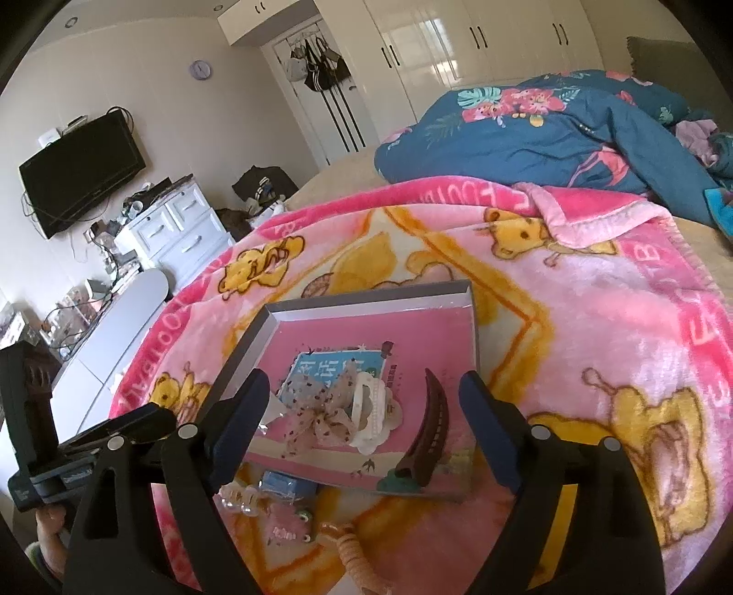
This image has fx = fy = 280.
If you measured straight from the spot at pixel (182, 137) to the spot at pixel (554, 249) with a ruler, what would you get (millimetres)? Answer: 2344 millimetres
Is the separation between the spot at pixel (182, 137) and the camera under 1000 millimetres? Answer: no
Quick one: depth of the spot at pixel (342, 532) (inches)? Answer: 6.6 inches
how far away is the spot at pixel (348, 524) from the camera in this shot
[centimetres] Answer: 17.8 centimetres
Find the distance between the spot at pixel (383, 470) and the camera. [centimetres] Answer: 21.3 centimetres
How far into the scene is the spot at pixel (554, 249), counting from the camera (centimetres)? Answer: 31.9 centimetres
